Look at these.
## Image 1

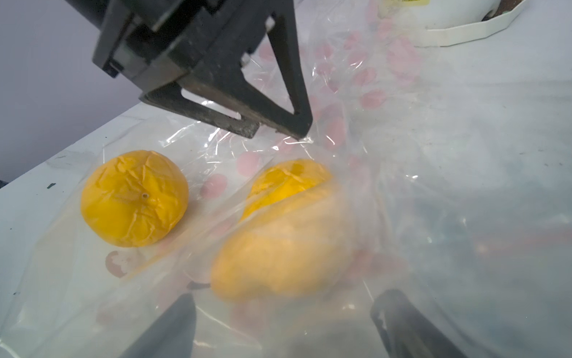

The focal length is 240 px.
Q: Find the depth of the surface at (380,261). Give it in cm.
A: Looks like 15.4 centimeters.
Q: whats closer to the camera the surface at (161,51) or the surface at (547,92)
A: The surface at (161,51), it seems.
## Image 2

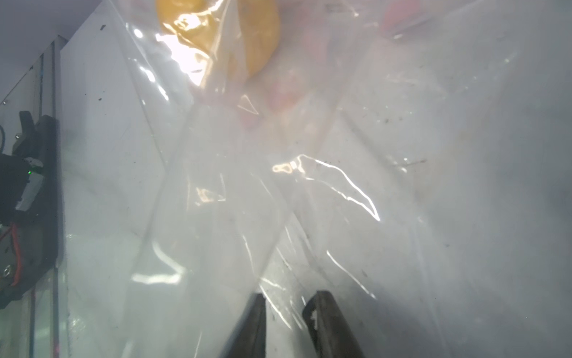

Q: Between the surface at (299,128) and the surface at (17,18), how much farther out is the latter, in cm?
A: Just about 24.9 centimeters.
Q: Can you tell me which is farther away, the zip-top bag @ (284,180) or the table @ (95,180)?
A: I think the table.
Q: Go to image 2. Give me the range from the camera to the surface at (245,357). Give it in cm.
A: Estimated at 6.6 centimeters.
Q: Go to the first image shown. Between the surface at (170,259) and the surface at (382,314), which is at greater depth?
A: the surface at (170,259)
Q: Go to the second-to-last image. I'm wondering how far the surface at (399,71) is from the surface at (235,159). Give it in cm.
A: Roughly 20.1 centimeters.
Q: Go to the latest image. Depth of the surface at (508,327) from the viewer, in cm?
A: The surface at (508,327) sits about 8.1 centimeters away.
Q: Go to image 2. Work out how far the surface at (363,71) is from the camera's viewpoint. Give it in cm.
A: Somewhere near 12.9 centimeters.
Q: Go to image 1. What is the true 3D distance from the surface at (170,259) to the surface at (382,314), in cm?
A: Roughly 15.5 centimeters in a straight line.
